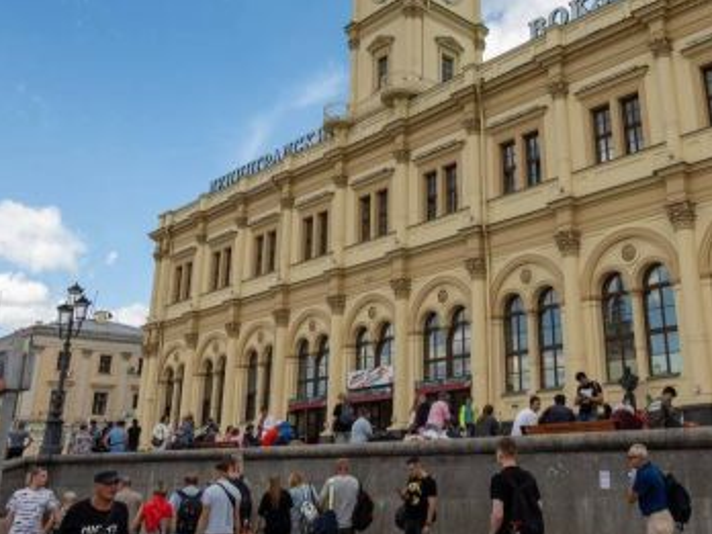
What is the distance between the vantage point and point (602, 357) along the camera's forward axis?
21644 mm

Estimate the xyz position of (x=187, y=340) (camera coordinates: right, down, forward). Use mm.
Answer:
(-8202, 3506, 39202)

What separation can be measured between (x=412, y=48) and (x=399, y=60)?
0.78 m

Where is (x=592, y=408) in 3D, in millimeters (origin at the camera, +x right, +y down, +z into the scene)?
(4613, 2734, 14841)

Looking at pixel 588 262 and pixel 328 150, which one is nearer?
pixel 588 262

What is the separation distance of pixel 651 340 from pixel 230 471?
1379 cm

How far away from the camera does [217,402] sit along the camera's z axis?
37.1 metres

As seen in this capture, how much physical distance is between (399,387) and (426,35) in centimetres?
1614

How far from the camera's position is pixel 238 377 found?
35760 mm

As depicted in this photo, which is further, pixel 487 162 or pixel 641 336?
pixel 487 162

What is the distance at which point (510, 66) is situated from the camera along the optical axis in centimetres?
2577

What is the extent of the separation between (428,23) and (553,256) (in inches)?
605

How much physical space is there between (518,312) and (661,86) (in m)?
8.32

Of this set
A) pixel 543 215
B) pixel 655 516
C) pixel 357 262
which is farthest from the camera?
pixel 357 262

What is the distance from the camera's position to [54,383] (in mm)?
64168

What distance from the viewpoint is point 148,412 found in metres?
40.9

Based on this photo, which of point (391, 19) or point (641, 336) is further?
point (391, 19)

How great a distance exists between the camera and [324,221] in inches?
1314

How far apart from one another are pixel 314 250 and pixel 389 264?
5602mm

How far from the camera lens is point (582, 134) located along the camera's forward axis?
76.5ft

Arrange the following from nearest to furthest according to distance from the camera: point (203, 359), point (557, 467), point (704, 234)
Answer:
point (557, 467) → point (704, 234) → point (203, 359)

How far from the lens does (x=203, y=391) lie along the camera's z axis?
1504 inches

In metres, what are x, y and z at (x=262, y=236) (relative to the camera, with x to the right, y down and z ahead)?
(-4.32, -1.52, 36.60)
